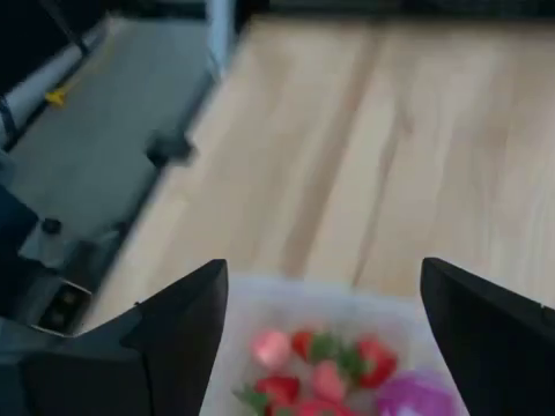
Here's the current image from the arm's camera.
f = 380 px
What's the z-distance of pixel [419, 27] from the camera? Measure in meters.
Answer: I'd say 0.431 m.
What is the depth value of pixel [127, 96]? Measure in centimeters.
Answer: Close to 179.0 cm.
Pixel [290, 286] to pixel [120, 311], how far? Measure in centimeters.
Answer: 16.0 cm or so.
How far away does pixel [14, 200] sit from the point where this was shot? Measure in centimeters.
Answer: 91.9 cm, roughly.
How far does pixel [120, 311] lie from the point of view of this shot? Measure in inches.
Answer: Pixel [120, 311] sits about 13.6 in away.
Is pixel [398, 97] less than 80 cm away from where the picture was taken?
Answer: Yes
